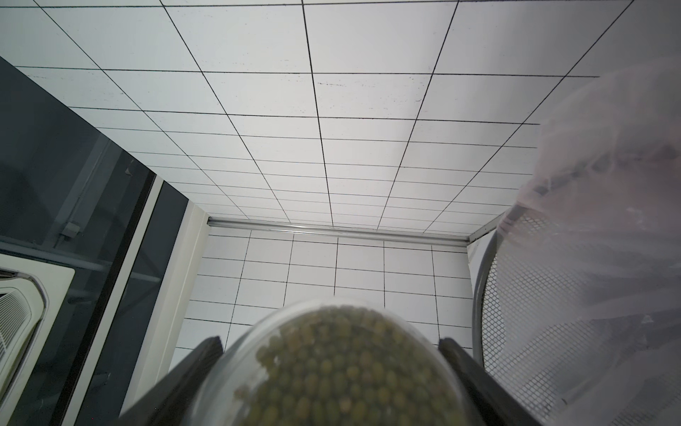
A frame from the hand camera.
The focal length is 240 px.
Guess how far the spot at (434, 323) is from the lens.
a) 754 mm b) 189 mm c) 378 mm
a)

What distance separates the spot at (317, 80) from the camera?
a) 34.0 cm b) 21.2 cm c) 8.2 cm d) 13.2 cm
a)

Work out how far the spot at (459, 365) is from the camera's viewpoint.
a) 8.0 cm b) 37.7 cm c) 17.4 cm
a)

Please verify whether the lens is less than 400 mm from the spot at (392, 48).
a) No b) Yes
b)

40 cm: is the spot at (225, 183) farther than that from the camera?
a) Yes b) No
a)

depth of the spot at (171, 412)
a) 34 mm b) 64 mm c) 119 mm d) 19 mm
b)

